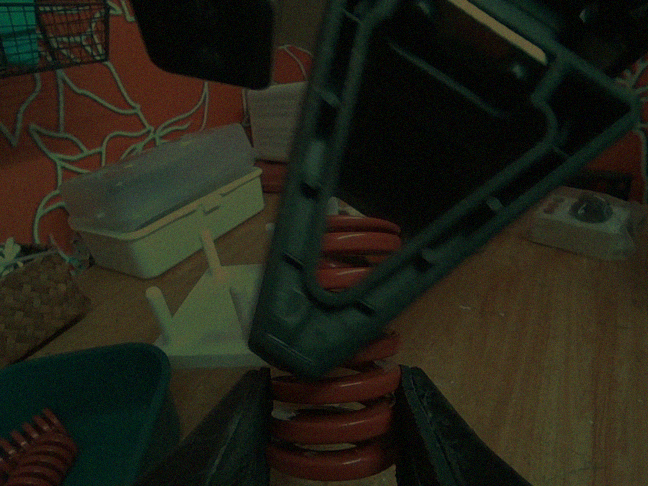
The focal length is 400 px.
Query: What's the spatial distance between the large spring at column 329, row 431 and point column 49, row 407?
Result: 13.2 in
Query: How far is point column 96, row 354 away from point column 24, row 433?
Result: 3.0 in
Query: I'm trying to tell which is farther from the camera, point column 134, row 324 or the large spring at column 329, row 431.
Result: point column 134, row 324
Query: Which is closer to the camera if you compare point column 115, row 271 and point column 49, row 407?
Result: point column 49, row 407
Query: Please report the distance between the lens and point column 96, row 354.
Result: 11.7 in
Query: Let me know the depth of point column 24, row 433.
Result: 11.5 in
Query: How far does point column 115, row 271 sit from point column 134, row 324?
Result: 6.4 in
